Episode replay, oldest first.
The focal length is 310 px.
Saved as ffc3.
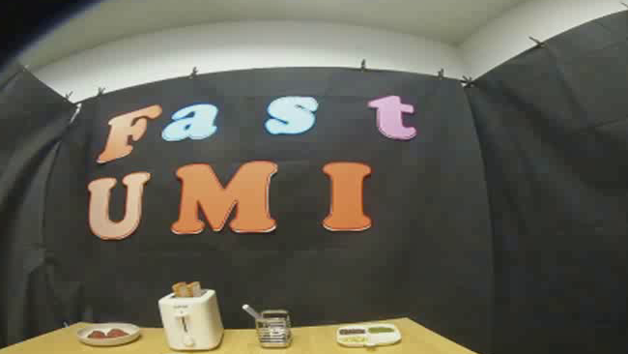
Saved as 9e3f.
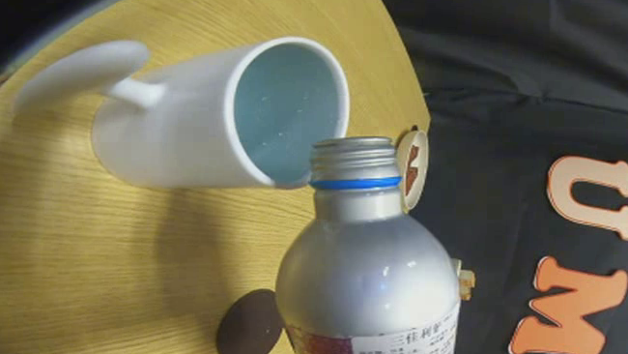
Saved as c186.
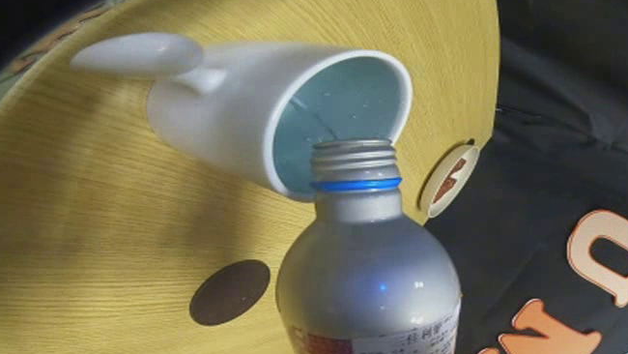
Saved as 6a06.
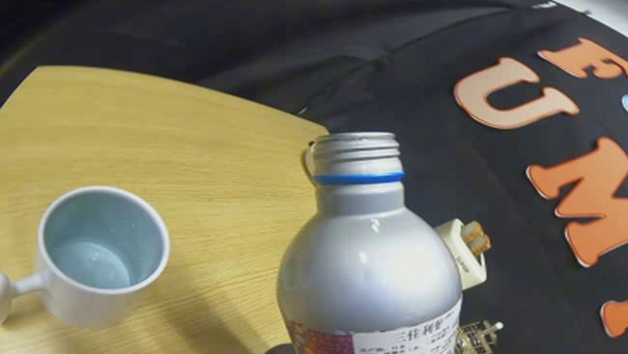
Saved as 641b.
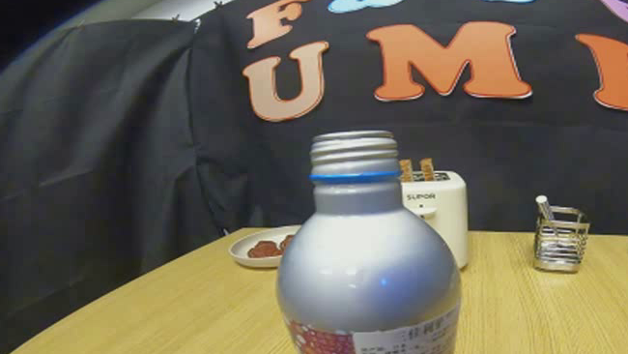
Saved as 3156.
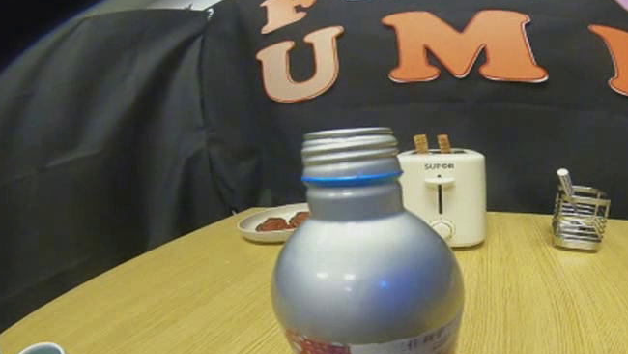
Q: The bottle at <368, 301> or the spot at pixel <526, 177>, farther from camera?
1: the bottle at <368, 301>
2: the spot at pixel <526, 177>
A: 2
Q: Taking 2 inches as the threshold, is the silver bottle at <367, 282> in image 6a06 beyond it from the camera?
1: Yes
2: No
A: 1
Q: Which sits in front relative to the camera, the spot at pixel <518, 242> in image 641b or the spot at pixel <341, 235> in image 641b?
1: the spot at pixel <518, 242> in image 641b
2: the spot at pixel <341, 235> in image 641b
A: 2
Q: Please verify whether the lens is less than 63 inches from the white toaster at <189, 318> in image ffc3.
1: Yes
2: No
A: 1
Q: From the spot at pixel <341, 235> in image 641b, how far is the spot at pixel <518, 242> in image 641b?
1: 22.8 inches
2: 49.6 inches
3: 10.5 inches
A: 1
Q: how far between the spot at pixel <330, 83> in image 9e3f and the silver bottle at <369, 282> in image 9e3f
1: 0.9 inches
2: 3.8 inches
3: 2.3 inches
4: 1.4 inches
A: 2
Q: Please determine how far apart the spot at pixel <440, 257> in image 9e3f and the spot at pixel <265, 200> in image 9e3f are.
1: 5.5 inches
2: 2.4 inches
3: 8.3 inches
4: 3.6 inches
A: 3
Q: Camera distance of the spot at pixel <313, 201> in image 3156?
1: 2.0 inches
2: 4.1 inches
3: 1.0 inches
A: 2
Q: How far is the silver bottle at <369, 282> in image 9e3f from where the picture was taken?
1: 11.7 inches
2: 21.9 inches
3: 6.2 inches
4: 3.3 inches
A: 4
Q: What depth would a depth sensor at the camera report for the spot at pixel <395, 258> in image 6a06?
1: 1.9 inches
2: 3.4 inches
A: 2
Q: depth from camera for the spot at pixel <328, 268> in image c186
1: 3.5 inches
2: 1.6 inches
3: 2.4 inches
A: 1
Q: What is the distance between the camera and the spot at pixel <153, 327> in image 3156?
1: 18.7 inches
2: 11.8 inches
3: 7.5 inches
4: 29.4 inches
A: 2
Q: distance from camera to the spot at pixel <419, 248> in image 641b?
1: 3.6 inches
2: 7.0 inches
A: 1
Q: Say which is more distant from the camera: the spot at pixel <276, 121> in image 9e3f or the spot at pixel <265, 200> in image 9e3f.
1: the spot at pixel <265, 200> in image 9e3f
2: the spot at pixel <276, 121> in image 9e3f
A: 1
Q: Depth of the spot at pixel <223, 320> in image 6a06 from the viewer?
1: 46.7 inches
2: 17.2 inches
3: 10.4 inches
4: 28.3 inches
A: 3
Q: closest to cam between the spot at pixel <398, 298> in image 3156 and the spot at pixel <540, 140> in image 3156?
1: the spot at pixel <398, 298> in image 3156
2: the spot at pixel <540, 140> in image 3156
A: 1
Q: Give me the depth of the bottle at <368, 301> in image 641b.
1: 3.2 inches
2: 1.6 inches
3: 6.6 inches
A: 1
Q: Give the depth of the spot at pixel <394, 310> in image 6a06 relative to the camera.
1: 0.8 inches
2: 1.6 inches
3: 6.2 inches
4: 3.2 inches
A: 4
